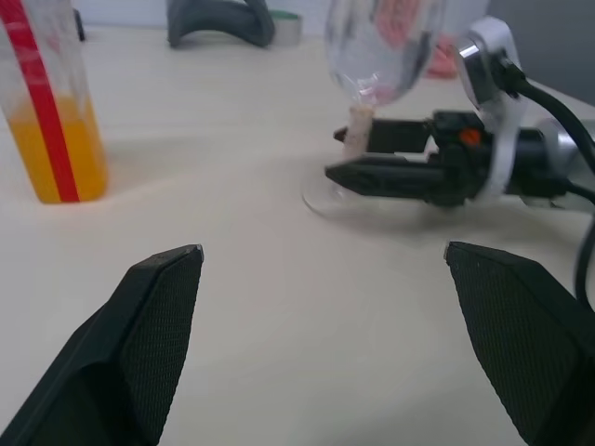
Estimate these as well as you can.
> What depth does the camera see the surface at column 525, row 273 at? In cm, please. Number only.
7.3
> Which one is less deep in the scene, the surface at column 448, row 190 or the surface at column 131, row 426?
surface at column 131, row 426
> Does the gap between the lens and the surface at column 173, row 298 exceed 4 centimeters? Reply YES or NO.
YES
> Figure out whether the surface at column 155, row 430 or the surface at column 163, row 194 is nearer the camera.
surface at column 155, row 430
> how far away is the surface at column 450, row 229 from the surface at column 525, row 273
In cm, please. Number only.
22.2
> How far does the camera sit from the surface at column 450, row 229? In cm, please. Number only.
28.4
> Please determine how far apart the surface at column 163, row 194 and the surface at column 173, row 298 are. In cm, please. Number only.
21.3
